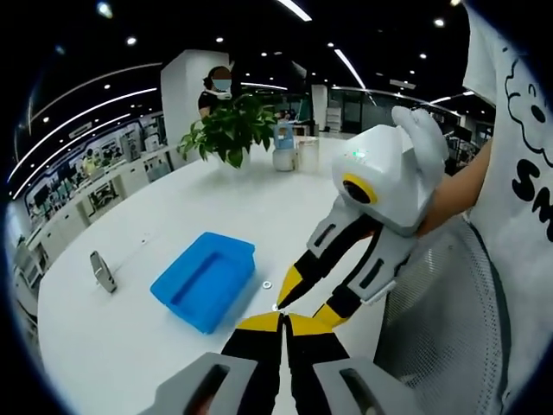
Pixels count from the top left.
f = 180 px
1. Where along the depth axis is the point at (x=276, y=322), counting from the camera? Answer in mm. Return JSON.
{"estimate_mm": 94}
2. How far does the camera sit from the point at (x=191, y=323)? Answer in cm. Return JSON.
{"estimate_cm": 18.9}
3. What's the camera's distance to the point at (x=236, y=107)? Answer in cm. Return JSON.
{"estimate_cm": 57.2}
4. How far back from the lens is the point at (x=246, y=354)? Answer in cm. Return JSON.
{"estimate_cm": 6.0}
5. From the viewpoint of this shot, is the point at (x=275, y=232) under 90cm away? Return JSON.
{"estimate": true}
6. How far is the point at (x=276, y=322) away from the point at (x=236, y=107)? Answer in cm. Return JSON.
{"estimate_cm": 71.3}
